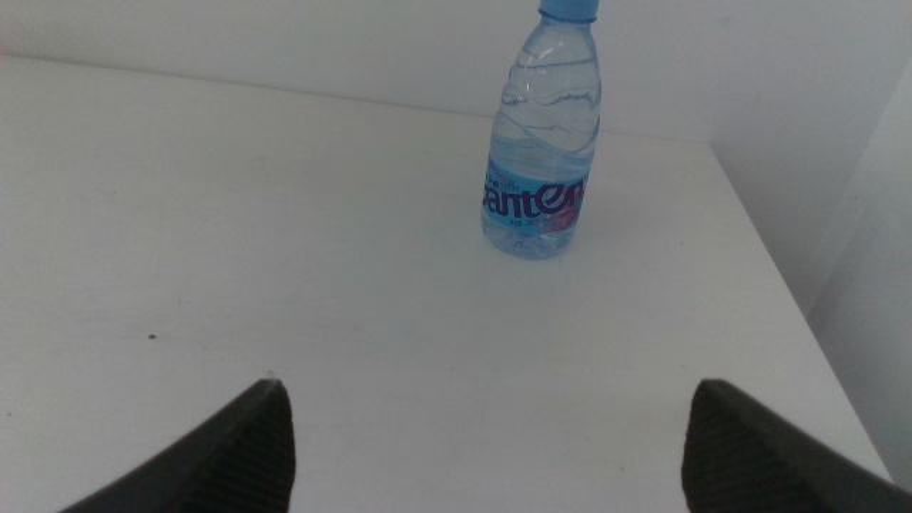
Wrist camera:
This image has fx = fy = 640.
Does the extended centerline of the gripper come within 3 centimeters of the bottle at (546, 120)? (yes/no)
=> no
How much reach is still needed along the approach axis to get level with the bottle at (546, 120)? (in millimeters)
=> ~288 millimeters
